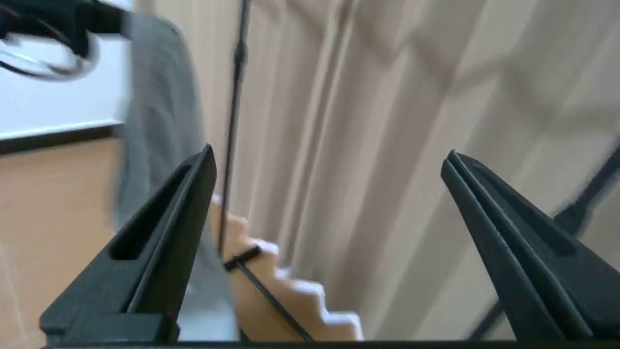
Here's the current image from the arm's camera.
From where the camera stands, is the surface at column 526, row 23 or the surface at column 338, row 312 closer?
1: the surface at column 338, row 312
2: the surface at column 526, row 23
2
How far is the surface at column 312, row 119 from where the picture was taken?
1: 34.2 inches
2: 50.8 inches
3: 23.1 inches
1
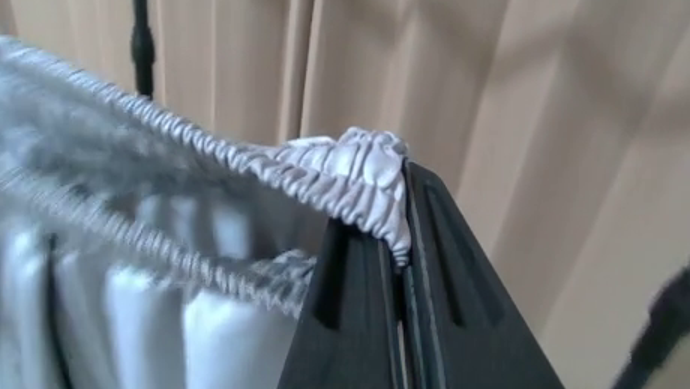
From where the camera stands, is the surface at column 560, row 310 or the surface at column 629, row 295 closer?
1: the surface at column 629, row 295
2: the surface at column 560, row 310
1
How far is the surface at column 554, row 271 from where the picture was taken?
1: 58.9 inches
2: 125.2 inches
3: 27.7 inches
3
